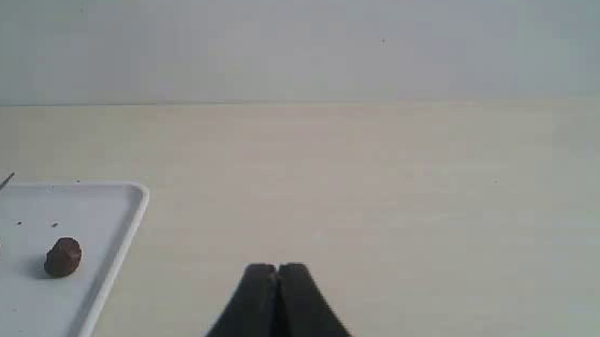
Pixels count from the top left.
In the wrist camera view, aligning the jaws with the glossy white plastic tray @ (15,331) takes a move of 17.6 cm to the left and 17.0 cm down.
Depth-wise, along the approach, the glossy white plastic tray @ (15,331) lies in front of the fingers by 20.3 cm.
